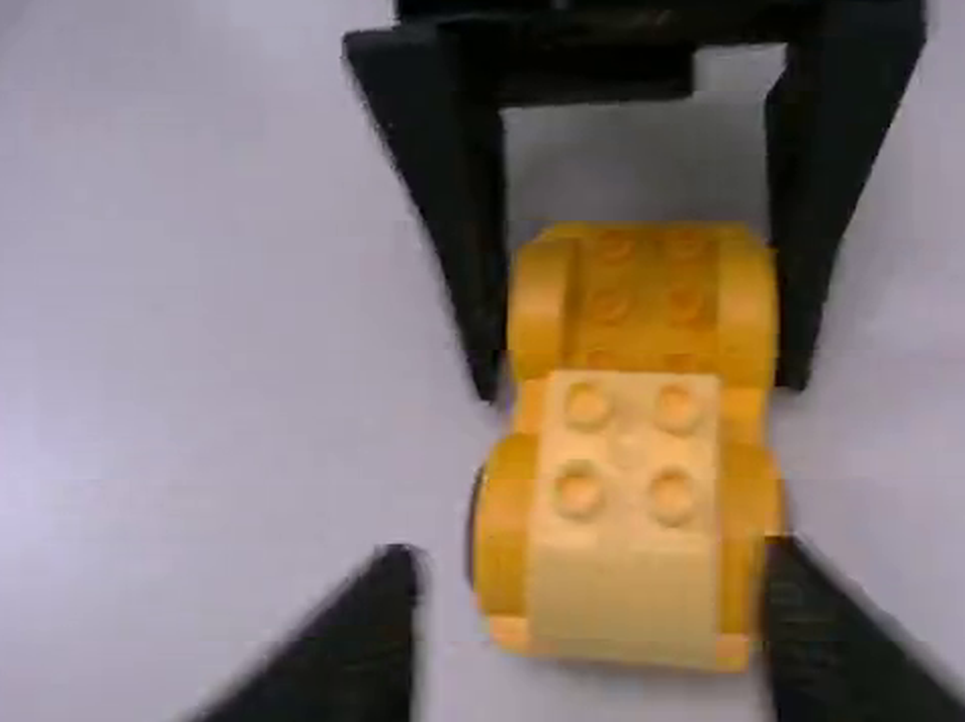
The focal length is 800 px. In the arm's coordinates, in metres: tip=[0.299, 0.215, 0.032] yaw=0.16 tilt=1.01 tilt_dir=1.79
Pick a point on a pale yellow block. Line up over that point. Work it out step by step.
Pale yellow block: at (624, 538)
Going straight down, the gripper lands at: (618, 636)
Gap right in the picture: about 0.002 m
Gap up in the picture: about 0.013 m
Picture right, in the arm's axes = (cos(yaw), sin(yaw)) = (cos(0.16), sin(0.16)) = (0.987, 0.159)
Picture up, in the arm's axes = (-sin(yaw), cos(yaw)) = (-0.159, 0.987)
Move = gap right * picture right + gap up * picture up = 0.002 * (0.987, 0.159) + 0.013 * (-0.159, 0.987) = (0.000, 0.013) m
Goal = tip + move = (0.299, 0.215) + (0.000, 0.013) = (0.299, 0.228) m
Length of the move = sqrt(0.000^2 + 0.013^2) = 0.013 m
Lined up before moving (within 0.02 m)? 0.013 < 0.02, so yes
